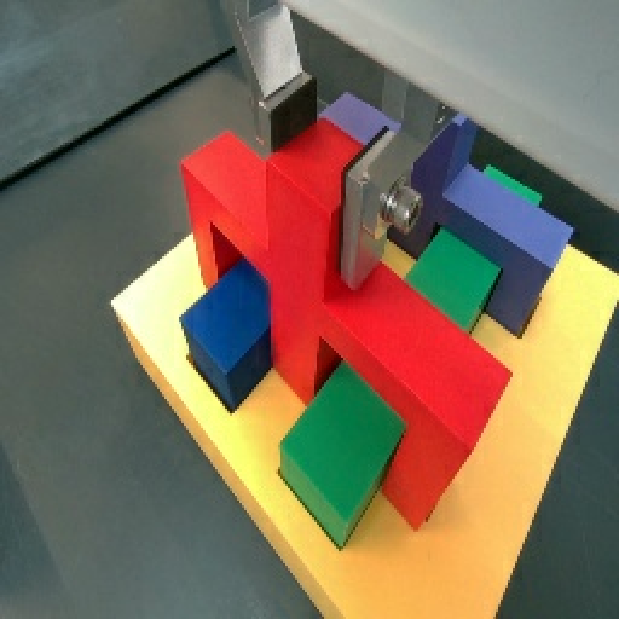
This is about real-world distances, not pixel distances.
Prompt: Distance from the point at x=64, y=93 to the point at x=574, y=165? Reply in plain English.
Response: ~464 mm

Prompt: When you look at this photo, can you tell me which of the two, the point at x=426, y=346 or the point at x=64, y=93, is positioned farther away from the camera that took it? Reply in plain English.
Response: The point at x=64, y=93 sits farther back.

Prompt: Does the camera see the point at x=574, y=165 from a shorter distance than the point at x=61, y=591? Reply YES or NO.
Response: YES

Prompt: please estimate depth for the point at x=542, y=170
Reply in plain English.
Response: The camera is 311 mm from the point at x=542, y=170.

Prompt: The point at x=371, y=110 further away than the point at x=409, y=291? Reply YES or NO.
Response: YES

